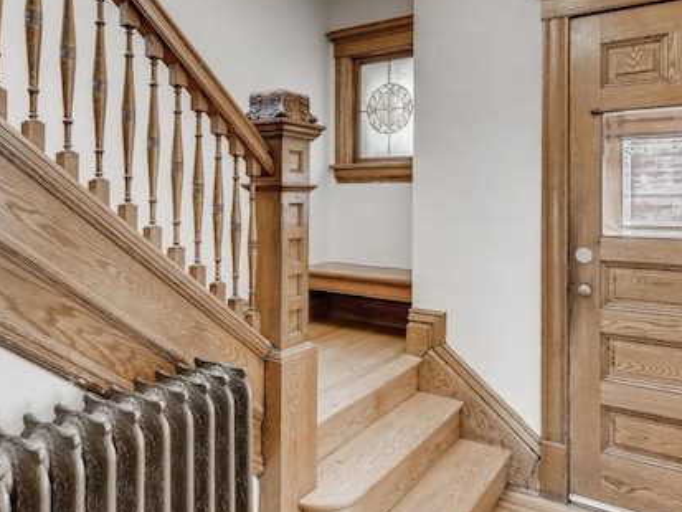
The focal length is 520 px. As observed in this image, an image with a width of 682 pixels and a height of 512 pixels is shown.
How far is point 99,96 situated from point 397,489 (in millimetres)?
1743

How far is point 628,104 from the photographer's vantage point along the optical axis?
7.08 feet

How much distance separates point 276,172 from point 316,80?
211 centimetres

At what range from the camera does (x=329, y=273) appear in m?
3.29

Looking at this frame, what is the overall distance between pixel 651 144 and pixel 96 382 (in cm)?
221

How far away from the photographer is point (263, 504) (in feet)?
5.94

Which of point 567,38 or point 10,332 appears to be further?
point 567,38

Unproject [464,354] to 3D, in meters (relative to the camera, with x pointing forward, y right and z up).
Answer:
(2.71, 0.62, -0.48)

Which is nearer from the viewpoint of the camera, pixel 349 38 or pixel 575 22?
pixel 575 22

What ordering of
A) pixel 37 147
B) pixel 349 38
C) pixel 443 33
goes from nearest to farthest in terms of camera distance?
1. pixel 37 147
2. pixel 443 33
3. pixel 349 38

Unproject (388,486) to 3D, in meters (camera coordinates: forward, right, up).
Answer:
(2.06, 0.18, -0.85)

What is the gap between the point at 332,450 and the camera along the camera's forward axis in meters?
2.18

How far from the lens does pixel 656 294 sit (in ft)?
7.21

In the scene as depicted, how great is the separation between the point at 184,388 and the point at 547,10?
2166mm

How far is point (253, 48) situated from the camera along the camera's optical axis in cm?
303

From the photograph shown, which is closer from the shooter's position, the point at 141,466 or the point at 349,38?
the point at 141,466

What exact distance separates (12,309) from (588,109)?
2236 mm

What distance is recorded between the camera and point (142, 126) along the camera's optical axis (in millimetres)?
2438

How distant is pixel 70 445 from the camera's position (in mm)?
1099

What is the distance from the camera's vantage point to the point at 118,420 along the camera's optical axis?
121cm

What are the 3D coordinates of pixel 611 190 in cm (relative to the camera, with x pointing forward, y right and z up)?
(225, 117, 29)

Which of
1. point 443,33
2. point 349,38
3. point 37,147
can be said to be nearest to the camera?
point 37,147

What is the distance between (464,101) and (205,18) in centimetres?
145
